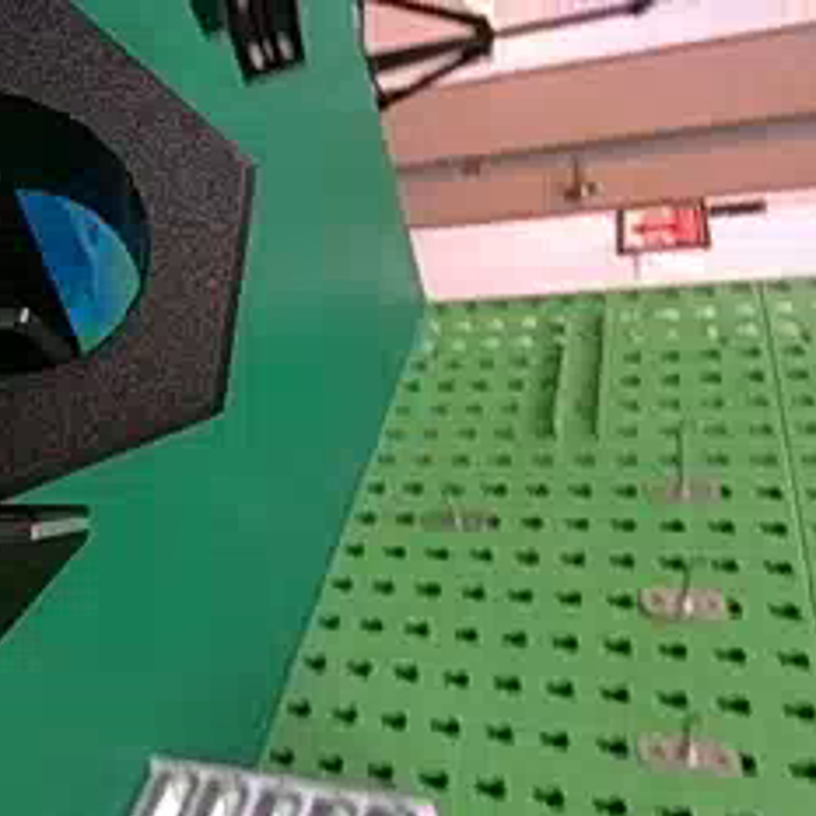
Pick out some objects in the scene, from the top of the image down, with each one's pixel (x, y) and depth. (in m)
red sign: [677, 225], 1.464 m
metal pegboard hook: [681, 485], 0.842 m
metal pegboard hook: [453, 516], 0.890 m
metal pegboard hook: [688, 600], 0.734 m
metal pegboard hook: [684, 751], 0.631 m

